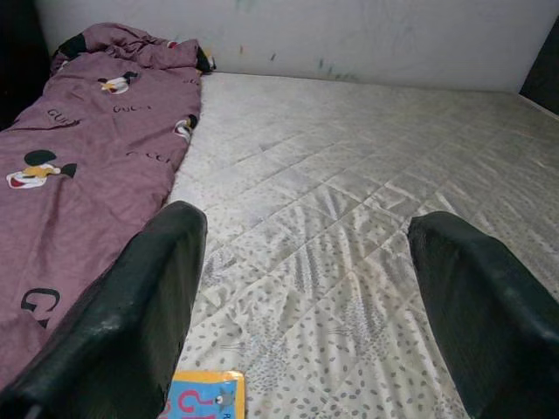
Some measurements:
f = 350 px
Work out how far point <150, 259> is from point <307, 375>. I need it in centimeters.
40.9 centimetres.
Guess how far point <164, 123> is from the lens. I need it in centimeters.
85.5 centimetres.
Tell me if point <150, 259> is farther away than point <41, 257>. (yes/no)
No.
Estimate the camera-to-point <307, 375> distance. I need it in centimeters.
42.4 centimetres.
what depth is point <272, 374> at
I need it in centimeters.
42.3 centimetres.
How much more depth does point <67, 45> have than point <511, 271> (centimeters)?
107.2 centimetres.
